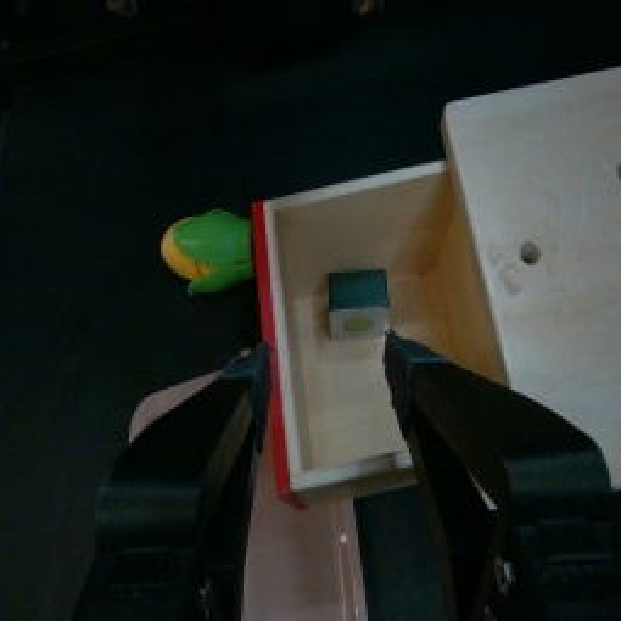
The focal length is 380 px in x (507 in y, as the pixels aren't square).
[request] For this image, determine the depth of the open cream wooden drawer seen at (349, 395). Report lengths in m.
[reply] 0.243 m
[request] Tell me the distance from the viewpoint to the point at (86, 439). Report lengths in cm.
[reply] 26.9 cm
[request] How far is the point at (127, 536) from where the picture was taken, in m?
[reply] 0.070 m
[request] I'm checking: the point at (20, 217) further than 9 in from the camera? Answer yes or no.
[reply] yes
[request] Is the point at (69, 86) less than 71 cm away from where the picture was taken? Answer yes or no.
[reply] yes
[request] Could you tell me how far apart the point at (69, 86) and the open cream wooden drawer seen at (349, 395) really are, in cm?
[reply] 37.9 cm
